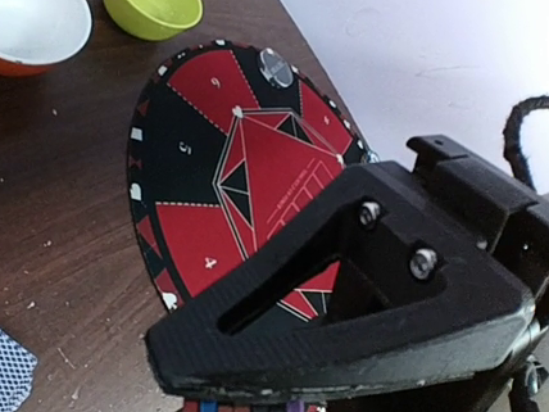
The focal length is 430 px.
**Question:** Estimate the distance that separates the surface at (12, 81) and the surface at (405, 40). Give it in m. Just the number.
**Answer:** 0.619

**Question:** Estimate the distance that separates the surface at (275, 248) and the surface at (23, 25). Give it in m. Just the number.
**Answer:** 0.328

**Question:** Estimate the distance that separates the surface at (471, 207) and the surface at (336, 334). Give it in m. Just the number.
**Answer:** 0.053

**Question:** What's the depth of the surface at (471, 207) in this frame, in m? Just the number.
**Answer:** 0.107

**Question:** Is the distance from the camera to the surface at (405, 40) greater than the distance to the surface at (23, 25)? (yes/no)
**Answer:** Yes

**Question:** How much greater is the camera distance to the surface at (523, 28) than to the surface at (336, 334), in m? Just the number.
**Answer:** 0.500

